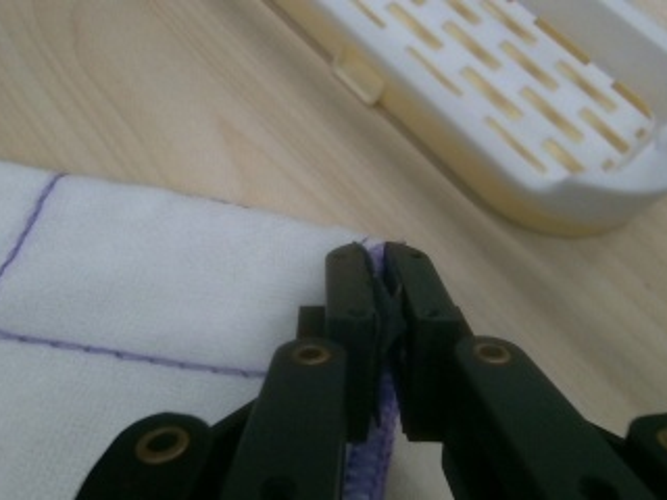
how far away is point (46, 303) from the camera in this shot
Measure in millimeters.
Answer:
About 110 millimeters from the camera.
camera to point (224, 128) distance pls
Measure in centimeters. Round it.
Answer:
13 centimeters.
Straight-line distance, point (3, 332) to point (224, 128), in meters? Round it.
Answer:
Around 0.08 meters.
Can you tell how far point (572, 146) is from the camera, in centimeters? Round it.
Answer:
13 centimeters or so.
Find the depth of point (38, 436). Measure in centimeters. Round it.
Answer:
Maybe 10 centimeters.
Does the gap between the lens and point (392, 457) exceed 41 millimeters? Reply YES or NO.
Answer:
YES
